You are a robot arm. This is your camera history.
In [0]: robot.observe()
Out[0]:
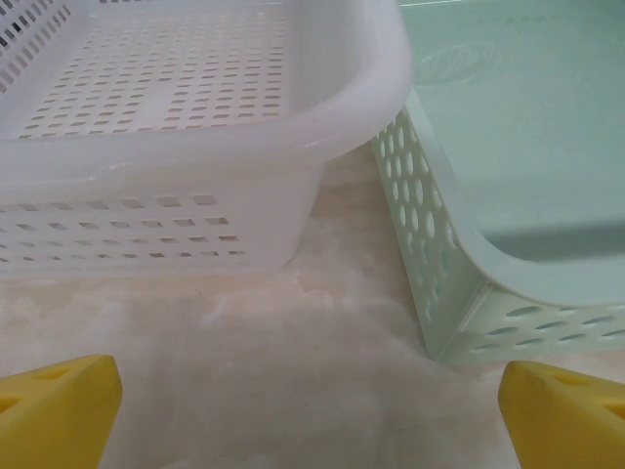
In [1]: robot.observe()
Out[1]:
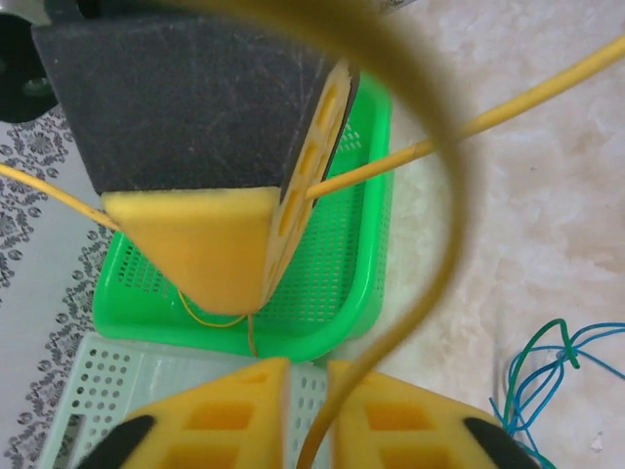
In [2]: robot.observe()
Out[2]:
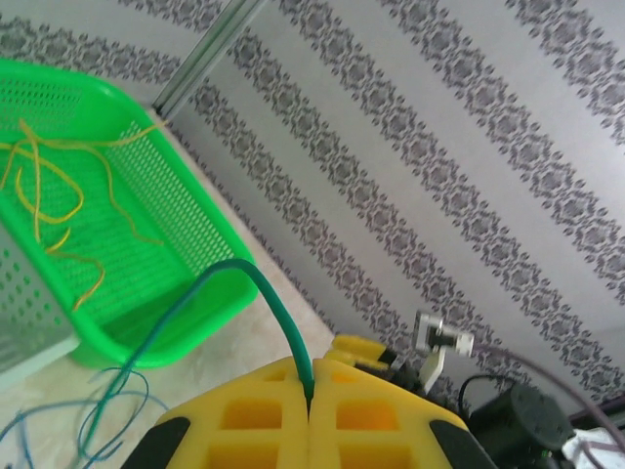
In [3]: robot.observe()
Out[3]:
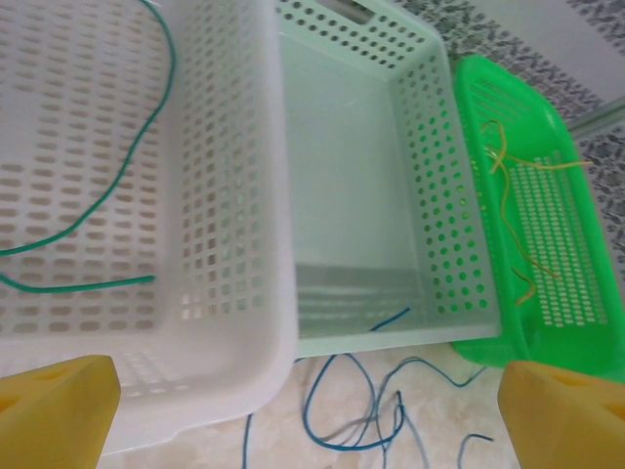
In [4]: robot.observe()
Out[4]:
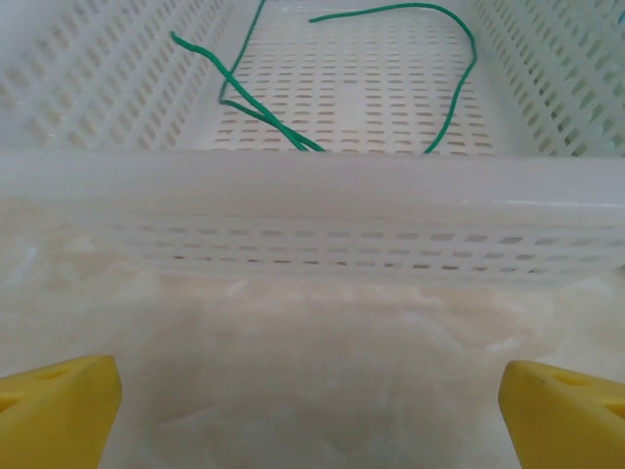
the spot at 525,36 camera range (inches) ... 9
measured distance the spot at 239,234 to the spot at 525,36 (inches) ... 9
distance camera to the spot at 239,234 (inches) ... 5
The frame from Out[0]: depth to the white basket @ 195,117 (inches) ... 10
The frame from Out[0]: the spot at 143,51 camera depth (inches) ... 12
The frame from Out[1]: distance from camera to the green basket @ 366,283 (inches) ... 10
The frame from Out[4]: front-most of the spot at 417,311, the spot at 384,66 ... spot at 417,311
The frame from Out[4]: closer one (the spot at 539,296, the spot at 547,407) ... spot at 547,407
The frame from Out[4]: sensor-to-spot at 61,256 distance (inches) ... 8
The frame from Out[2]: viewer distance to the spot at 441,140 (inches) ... 27
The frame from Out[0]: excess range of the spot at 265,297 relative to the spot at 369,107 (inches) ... 3
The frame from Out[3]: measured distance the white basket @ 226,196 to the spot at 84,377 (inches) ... 7
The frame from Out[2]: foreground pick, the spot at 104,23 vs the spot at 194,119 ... spot at 104,23
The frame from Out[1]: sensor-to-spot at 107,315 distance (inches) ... 18
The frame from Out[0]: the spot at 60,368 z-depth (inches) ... 3
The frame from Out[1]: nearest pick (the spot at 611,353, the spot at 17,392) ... spot at 611,353
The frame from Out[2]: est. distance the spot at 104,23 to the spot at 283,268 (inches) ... 21
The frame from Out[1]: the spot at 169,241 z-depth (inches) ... 3
